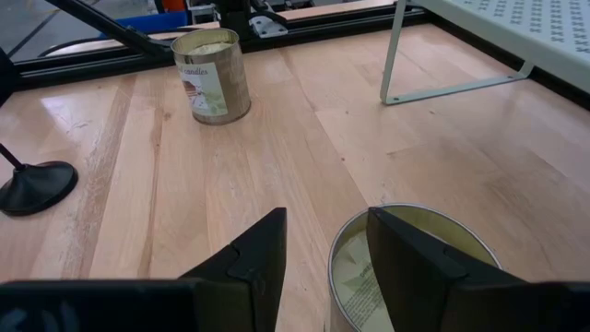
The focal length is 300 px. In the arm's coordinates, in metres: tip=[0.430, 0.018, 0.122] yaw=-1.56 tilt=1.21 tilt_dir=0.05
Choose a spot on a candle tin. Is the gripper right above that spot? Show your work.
Candle tin: at (358, 277)
Going straight down, the gripper lands at: (327, 265)
Gap right in the image ≈ 0.014 m
Gap up in the image ≈ 0.005 m (measured in the arm's xy plane; from this camera angle, the point appears below the landing spot)
Image right, in the arm's axes = (cos(yaw), sin(yaw)) = (cos(-1.56), sin(-1.56)) = (0.011, -1.000)
Image up, in the arm's axes = (-sin(yaw), cos(yaw)) = (1.000, 0.011)
Move = gap right · image right + gap up · image up = 0.014 · (0.011, -1.000) + 0.005 · (1.000, 0.011) = (0.005, -0.014) m
Goal = tip + move = (0.430, 0.018) + (0.005, -0.014) = (0.435, 0.004) m
Distance to move = √(0.005² + (-0.014)²) = 0.015 m
Lined up (within 0.02 m)? 0.015 < 0.02, so yes
